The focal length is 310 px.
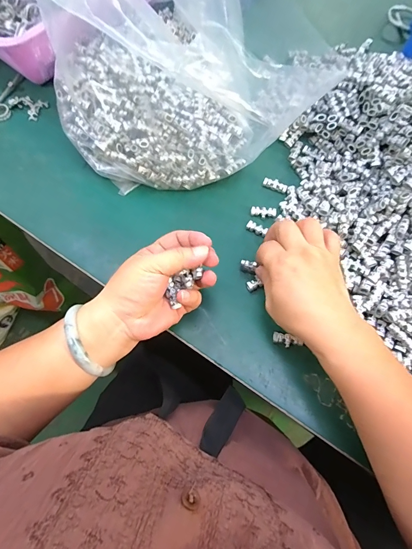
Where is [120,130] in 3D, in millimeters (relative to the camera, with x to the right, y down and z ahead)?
(-96, -161, 352)

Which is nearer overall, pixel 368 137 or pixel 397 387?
pixel 397 387

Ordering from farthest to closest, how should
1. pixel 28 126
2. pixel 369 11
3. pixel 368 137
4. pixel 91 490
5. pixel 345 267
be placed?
pixel 369 11 → pixel 28 126 → pixel 368 137 → pixel 345 267 → pixel 91 490

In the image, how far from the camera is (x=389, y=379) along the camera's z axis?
9.70 inches

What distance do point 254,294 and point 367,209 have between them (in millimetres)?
163

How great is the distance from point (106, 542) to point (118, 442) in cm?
6.0

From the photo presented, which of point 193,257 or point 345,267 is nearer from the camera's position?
point 193,257

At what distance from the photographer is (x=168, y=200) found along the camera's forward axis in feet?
1.27

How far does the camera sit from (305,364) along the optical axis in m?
0.32

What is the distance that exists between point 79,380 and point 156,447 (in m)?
0.10

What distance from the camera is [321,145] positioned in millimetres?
408

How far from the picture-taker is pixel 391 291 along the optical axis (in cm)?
33.4

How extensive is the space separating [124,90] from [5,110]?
18.9cm

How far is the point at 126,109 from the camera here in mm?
354

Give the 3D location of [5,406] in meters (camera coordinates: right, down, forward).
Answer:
(-0.158, 0.104, 0.247)

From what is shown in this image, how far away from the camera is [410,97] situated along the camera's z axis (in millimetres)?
345

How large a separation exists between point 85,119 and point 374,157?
33.8 cm

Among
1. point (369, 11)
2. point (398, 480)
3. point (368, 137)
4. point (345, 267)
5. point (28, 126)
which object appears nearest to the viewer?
point (398, 480)

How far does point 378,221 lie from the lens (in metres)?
0.36

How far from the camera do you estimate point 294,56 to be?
46.8cm

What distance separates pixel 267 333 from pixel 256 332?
0.47 inches

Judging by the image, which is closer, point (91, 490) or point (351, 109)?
point (91, 490)

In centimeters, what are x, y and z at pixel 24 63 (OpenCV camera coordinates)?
(-23.2, -26.9, 40.0)
